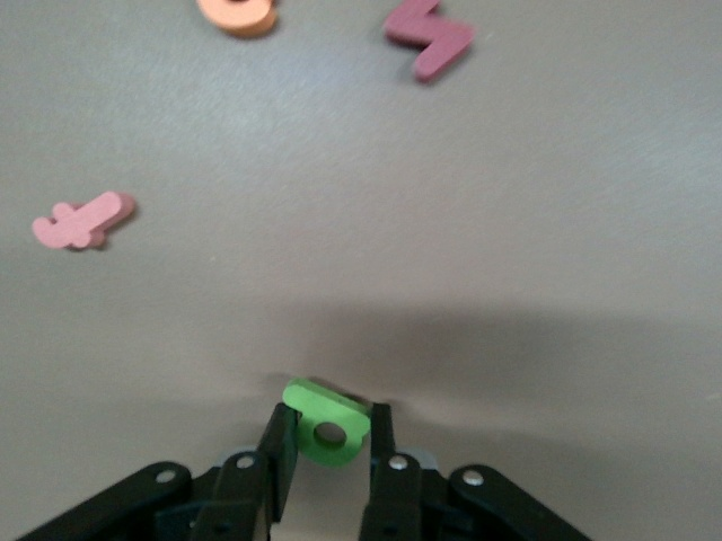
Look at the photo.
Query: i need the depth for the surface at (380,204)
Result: About 15.9 cm
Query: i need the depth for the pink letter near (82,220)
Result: About 15.4 cm
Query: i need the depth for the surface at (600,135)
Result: About 15.4 cm
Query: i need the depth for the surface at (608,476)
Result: About 16.8 cm
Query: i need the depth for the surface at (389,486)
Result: About 10.8 cm
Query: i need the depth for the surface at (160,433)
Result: About 17.0 cm
